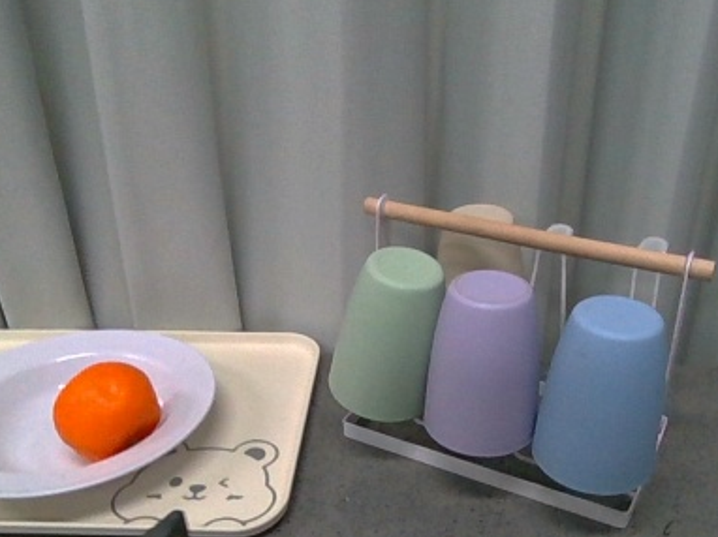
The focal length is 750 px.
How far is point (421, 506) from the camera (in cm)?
53.8
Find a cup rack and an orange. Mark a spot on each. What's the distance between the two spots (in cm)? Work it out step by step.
Cup rack: pixel (517, 475), depth ≈ 53.7 cm
Orange: pixel (108, 406), depth ≈ 54.7 cm
Difference in the image plane ≈ 30.2 cm
Depth difference = 54.7 - 53.7 = 1.0 cm
Total distance = sqrt(difference in the image plane^2 + depth difference^2) = sqrt(30.2^2 + 1.0^2) = 30.2 cm
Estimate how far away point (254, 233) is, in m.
0.69
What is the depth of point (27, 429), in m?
0.61
